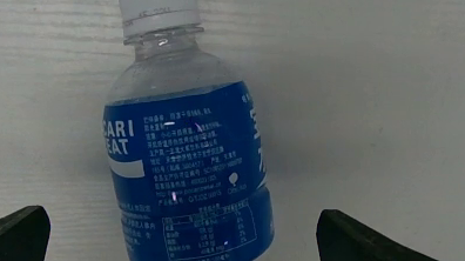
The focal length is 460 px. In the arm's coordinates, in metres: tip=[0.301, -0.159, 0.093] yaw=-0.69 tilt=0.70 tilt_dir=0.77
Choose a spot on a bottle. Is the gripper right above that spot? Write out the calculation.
Bottle: at (179, 121)
Spot straight below the gripper: (180, 204)
Error right in the image ~ 0.000 m
Error up in the image ~ 0.030 m
Image right, in the arm's axes = (cos(yaw), sin(yaw)) = (cos(-0.69), sin(-0.69)) = (0.771, -0.637)
Image up, in the arm's axes = (-sin(yaw), cos(yaw)) = (0.637, 0.771)
Move = error right * image right + error up * image up = 0.000 * (0.771, -0.637) + 0.030 * (0.637, 0.771) = (0.019, 0.023) m
Goal = tip + move = (0.301, -0.159) + (0.019, 0.023) = (0.320, -0.136) m
Length of the move = sqrt(0.019**2 + 0.023**2) = 0.030 m
Lined up (within 0.02 m)? 0.030 >= 0.02, so no
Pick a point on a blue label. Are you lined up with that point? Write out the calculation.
Blue label: at (184, 151)
Spot straight below the gripper: (180, 204)
Error right in the image ~ 0.002 m
Error up in the image ~ 0.020 m
Image right, in the arm's axes = (cos(yaw), sin(yaw)) = (cos(-0.69), sin(-0.69)) = (0.771, -0.637)
Image up, in the arm's axes = (-sin(yaw), cos(yaw)) = (0.637, 0.771)
Move = error right * image right + error up * image up = 0.002 * (0.771, -0.637) + 0.020 * (0.637, 0.771) = (0.014, 0.014) m
Goal = tip + move = (0.301, -0.159) + (0.014, 0.014) = (0.315, -0.145) m
Length of the move = sqrt(0.014**2 + 0.014**2) = 0.01980 m
Lined up (within 0.02 m)? 0.01980 < 0.02, so yes
